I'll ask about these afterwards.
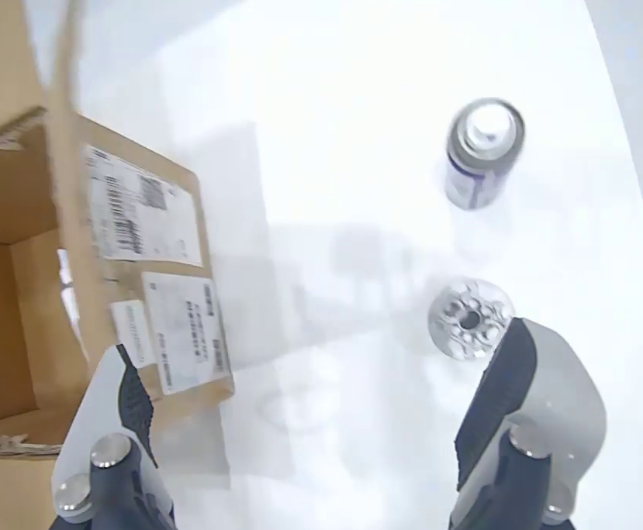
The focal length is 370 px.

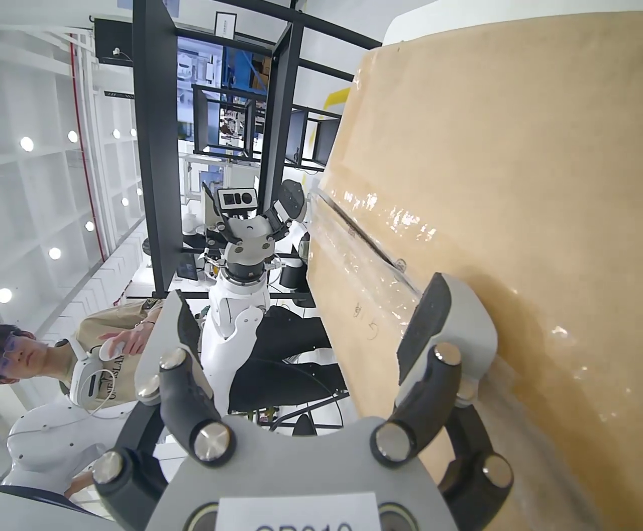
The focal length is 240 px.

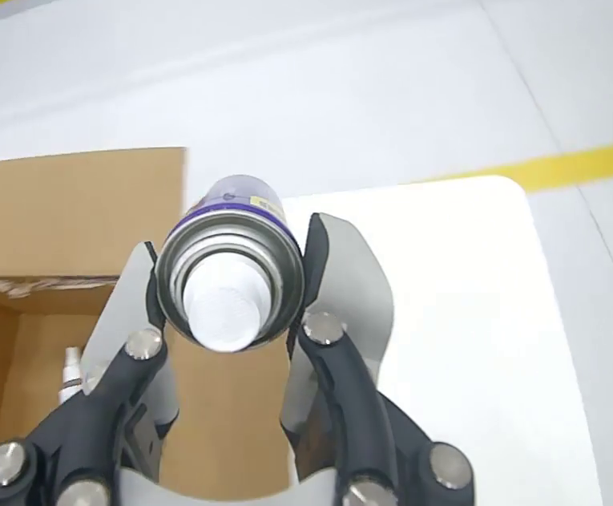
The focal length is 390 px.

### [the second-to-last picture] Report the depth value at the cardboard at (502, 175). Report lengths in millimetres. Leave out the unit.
90

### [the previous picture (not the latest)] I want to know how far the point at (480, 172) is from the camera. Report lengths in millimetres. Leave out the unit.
96

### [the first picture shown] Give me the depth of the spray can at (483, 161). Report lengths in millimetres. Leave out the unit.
230

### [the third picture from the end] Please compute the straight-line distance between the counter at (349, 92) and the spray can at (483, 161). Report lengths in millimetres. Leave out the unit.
173

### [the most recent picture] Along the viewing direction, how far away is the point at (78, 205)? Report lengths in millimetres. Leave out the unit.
329

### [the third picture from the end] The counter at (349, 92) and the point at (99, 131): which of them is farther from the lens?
counter at (349, 92)

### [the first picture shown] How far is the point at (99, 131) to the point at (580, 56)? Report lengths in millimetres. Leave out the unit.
375

